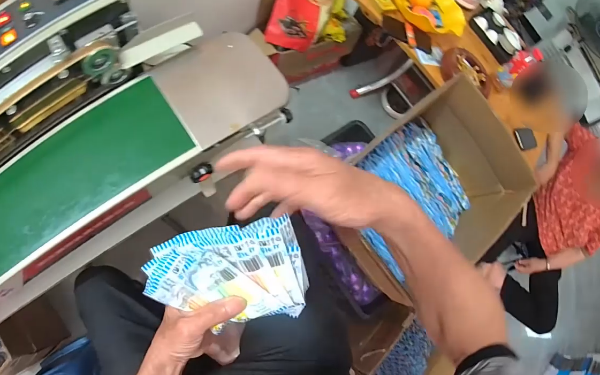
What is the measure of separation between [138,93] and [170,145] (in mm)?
101

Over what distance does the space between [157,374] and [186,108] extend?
338 millimetres

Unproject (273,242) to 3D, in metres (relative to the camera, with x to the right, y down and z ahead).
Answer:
(-0.022, 0.046, 0.272)

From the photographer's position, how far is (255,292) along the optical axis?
0.29 metres

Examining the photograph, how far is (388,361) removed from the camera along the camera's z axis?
34.00 inches

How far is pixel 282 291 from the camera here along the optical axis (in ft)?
0.97

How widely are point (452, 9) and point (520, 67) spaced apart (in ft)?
0.85

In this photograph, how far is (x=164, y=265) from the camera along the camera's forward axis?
28.6 cm

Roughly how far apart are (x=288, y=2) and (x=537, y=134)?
3.035ft

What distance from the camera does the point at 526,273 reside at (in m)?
1.15

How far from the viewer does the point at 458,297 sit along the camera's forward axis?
287 millimetres

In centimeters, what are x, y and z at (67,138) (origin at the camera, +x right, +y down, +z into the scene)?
(-32.1, -7.7, 37.5)

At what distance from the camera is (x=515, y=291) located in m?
1.16

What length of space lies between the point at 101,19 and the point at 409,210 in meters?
0.43

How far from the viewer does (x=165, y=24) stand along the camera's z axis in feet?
1.29

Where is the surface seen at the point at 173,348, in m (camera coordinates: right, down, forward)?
(-0.126, 0.169, 0.294)

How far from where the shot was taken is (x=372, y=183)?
27.3 cm
